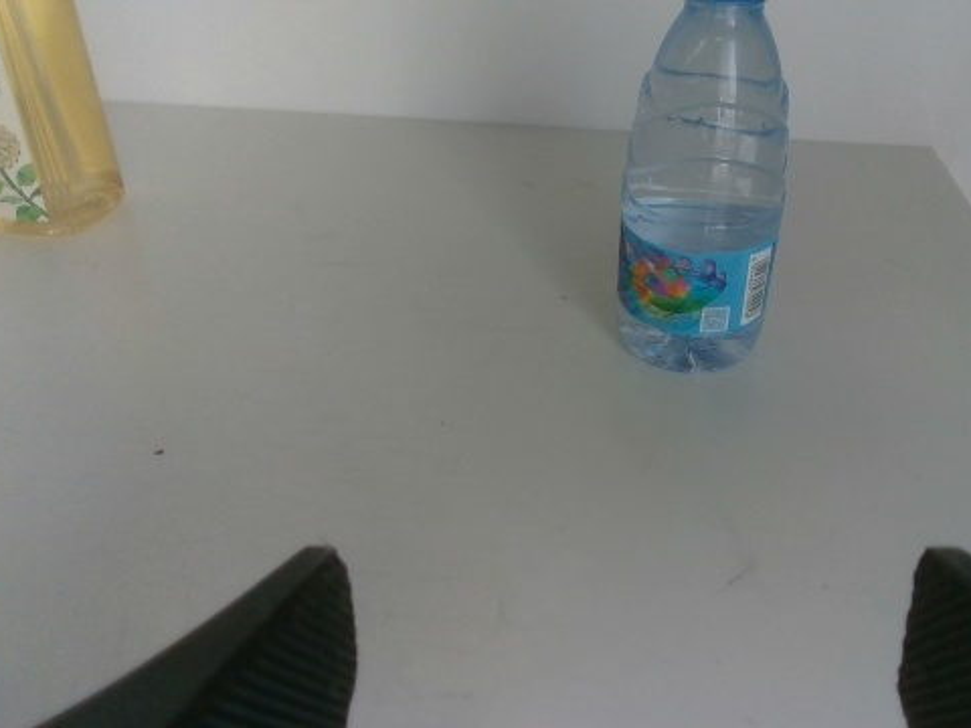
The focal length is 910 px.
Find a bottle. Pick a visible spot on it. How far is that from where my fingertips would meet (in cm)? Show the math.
Where the fingertips would meet: pixel (637, 606), depth ≈ 11.9 cm
Bottle: pixel (711, 130), depth ≈ 33.5 cm
Ahead = object depth - fingertip depth = 33.5 - 11.9 = 21.6 cm
Right of the fingertips ≈ 3.9 cm
Down from the fingertips ≈ -11.7 cm
Distance = √(ahead² + right² + down²) = √(21.6² + 3.9² + (-11.7)²) = 24.9 cm
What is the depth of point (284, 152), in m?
0.565
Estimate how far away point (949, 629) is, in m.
0.105
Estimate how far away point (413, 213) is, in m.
0.506
